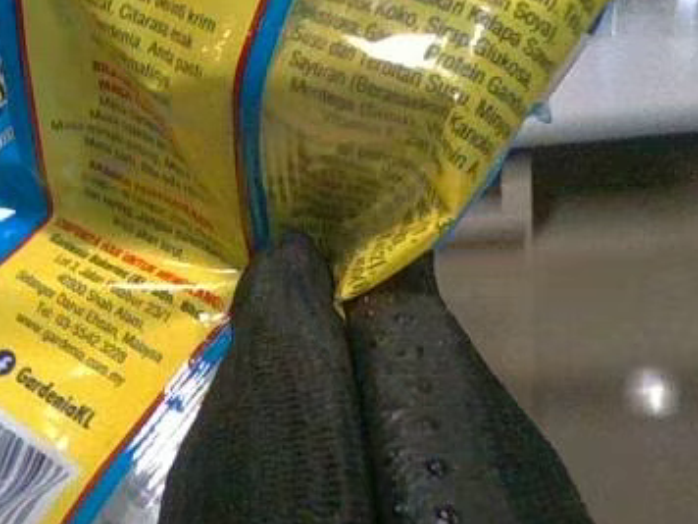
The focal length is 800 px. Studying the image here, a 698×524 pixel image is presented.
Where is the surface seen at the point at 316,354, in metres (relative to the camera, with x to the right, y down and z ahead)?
(-0.003, 0.008, 0.071)

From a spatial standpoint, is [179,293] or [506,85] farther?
[179,293]

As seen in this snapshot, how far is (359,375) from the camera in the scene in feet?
0.239

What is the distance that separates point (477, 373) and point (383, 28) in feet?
0.120

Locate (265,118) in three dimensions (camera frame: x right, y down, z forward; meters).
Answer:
(-0.009, -0.016, 0.089)

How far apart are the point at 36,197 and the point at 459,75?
6.6 centimetres

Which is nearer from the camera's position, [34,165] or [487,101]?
[487,101]

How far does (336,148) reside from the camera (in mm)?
88

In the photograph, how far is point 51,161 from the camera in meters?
0.108

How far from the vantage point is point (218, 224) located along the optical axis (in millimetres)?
102

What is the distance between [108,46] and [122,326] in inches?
1.47

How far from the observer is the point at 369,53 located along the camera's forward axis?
83mm

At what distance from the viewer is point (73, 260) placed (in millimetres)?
109

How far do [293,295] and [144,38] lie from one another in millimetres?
36

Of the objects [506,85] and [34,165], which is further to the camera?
[34,165]

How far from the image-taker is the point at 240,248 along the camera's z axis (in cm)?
10.3

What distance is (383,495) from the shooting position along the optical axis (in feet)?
0.202

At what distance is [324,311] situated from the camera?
0.080 meters

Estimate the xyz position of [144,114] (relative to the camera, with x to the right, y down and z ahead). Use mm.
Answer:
(-25, -18, 96)

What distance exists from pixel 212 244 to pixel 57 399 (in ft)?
0.096

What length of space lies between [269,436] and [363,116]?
0.125 ft
